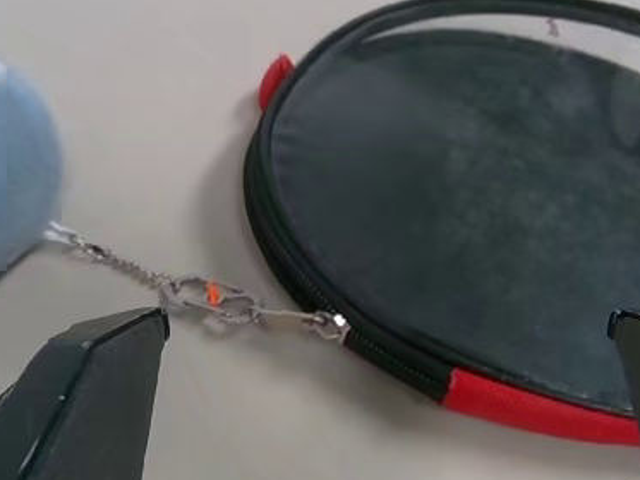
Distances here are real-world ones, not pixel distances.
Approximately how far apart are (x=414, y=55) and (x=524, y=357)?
0.427 ft

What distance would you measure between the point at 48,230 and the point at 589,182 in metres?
0.174

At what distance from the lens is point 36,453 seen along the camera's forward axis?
62 millimetres

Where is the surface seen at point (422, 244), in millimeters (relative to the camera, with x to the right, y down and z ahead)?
(31, 1, 202)

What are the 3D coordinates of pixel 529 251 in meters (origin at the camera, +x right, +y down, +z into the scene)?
(0.063, 0.003, 0.203)

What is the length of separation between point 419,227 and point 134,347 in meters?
0.131

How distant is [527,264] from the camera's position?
20.0 cm

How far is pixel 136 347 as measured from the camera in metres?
0.090

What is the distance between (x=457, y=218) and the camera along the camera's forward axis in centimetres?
20.9

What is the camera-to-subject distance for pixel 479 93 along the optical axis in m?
0.246

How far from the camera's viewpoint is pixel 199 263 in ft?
0.708

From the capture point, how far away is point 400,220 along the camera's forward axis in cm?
20.7

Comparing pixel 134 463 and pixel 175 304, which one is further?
pixel 175 304

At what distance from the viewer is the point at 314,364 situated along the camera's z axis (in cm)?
19.7

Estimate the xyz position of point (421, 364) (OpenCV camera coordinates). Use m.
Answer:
(0.026, 0.032, 0.173)

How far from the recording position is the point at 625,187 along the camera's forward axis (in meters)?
0.222

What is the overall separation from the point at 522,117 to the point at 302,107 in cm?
7.7

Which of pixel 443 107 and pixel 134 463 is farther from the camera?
pixel 443 107

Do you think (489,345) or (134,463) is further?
(489,345)

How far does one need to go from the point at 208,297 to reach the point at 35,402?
0.134 m

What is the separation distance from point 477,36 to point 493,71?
20 millimetres
